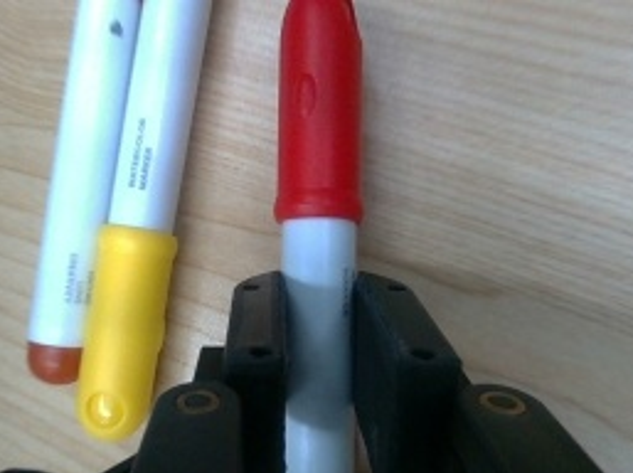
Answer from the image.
* **the yellow-capped marker located at [126, 306] measured width:** 1.6 cm
* **the yellow-capped marker located at [126, 306] vs the red-capped marker located at [318, 121] nearer:** the red-capped marker
* **the yellow-capped marker located at [126, 306] len:** 4.6 cm
